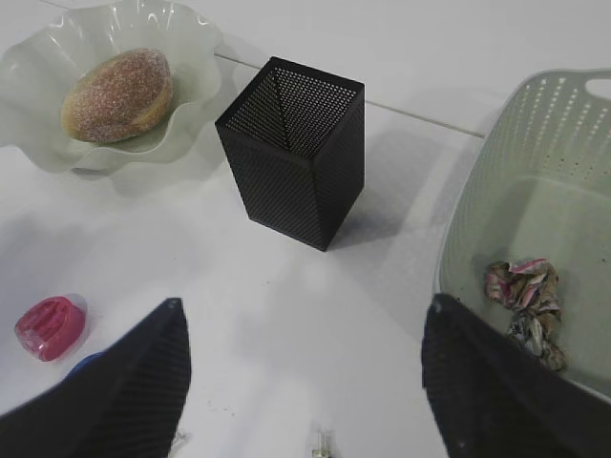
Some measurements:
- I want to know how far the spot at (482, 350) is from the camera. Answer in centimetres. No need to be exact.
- 9 centimetres
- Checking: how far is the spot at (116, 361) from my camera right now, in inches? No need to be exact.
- 3 inches
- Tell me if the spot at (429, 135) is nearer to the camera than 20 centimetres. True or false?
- False
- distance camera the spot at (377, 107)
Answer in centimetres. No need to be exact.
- 44 centimetres
